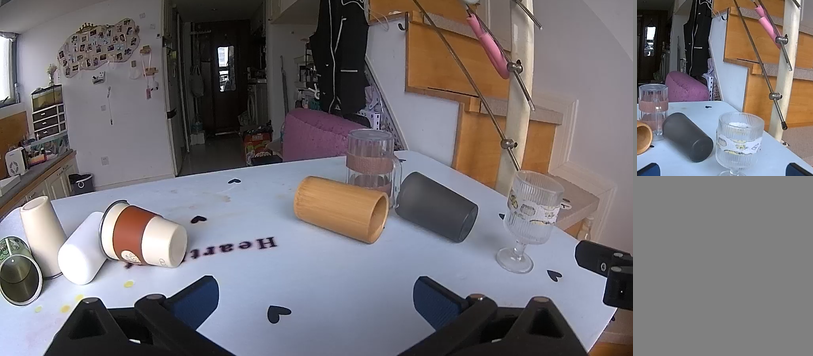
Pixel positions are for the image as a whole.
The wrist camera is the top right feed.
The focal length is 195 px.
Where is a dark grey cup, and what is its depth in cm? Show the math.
Location: (687, 136)
Endpoints: (677, 148), (697, 125)
Span in the image = √((697 − 677)² + (148 − 125)²) = 30 px
Actual span ≈ 6.2 cm
Distance from the camera = focal length × actual span / span in the image = 195 × 6.2 / 30 = 40.3 cm
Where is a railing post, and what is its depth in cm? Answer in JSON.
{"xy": [791, 39], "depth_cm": 49.8}
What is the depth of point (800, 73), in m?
0.72
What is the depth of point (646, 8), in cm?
370.4
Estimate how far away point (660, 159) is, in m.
0.38
